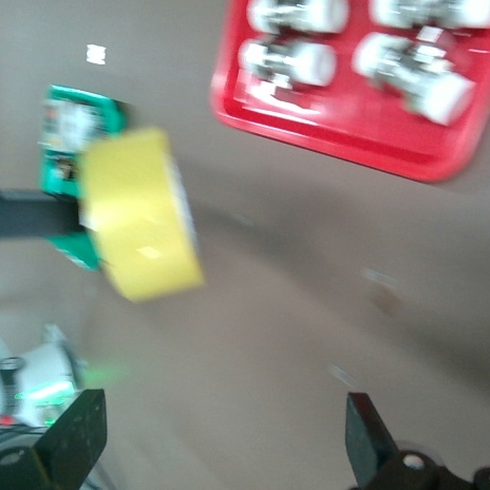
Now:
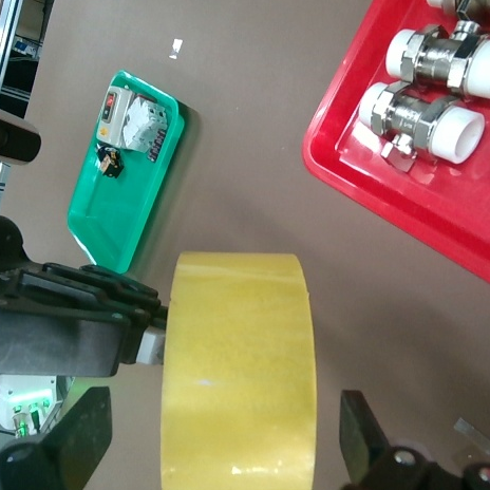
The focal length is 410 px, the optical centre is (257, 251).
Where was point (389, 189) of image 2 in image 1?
[281, 118]
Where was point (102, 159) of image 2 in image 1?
[62, 168]
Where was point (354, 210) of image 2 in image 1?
[264, 144]
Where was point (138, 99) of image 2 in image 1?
[77, 106]
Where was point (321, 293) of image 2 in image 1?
[257, 215]
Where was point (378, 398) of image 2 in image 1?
[314, 278]
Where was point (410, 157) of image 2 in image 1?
[289, 90]
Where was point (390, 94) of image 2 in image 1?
[264, 47]
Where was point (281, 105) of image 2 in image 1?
[193, 78]
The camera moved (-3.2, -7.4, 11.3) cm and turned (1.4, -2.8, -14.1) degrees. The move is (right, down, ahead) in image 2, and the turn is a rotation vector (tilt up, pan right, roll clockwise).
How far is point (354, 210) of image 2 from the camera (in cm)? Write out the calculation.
In image 1: (264, 144)
Lens distortion: small
With the camera's turn undone = (264, 144) rotated by (-1.4, 2.8, 14.1) degrees = (308, 162)
Shift in y = 162 - 210 = -48 px
Pixels from centre = 162 - 251 = -89 px
Depth = (focal length * move down - pixels from centre * move ahead) / shift = (410 * (-7.4) - (-89) * 11.3) / (-48) = (-3034 - (-1005.7)) / (-48) = -2028.3 / (-48) = 42.3 cm
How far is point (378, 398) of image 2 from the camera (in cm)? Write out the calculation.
In image 1: (314, 278)
Lens distortion: small
With the camera's turn undone = (314, 278) rotated by (-1.4, 2.8, 14.1) degrees = (325, 304)
Shift in y = 304 - 398 = -94 px
Pixels from centre = 304 - 251 = 53 px
Depth = (focal length * move down - pixels from centre * move ahead) / shift = (410 * (-7.4) - 53 * 11.3) / (-94) = (-3034 - 598.9) / (-94) = -3632.9 / (-94) = 38.6 cm
